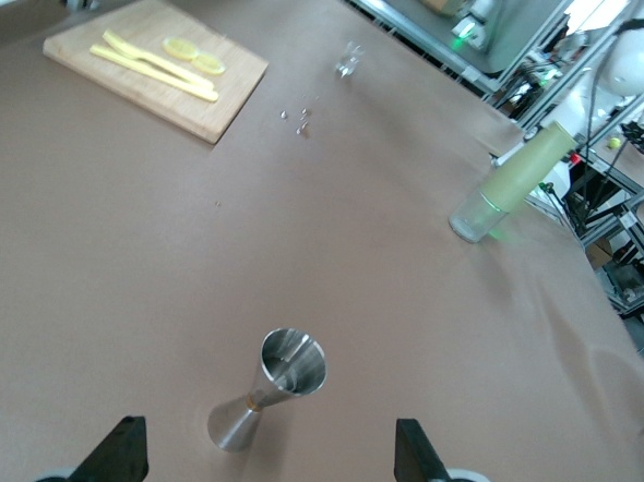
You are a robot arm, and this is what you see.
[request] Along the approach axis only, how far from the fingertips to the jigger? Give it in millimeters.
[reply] 127
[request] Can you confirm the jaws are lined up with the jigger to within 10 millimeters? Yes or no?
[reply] No
